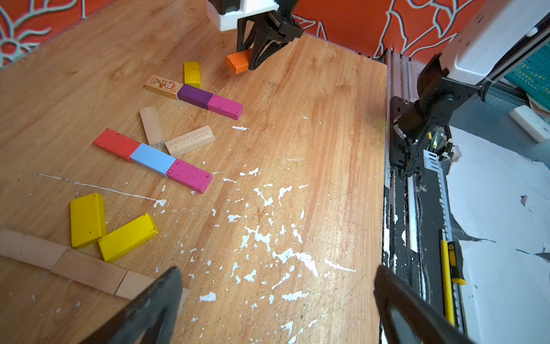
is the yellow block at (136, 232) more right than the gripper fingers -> No
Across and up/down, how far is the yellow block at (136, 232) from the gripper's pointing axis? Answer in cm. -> Left: 18.3 cm / down: 9.6 cm
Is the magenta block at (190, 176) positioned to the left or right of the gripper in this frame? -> Left
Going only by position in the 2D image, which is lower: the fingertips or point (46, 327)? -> Point (46, 327)
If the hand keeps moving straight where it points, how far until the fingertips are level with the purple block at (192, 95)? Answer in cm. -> 32.3 cm
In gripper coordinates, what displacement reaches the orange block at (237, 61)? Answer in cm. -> Left: 7.1 cm / up: 8.9 cm / forward: 31.9 cm
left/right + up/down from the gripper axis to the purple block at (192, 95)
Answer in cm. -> Left: 16.4 cm / up: 3.5 cm
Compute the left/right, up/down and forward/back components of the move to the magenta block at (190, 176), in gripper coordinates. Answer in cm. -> Left: 13.4 cm / down: 5.7 cm / forward: 19.3 cm
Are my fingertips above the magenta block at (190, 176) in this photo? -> No
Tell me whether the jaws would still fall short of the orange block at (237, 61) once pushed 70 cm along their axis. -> No
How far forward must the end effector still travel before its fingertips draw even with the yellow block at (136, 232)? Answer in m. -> 0.124 m
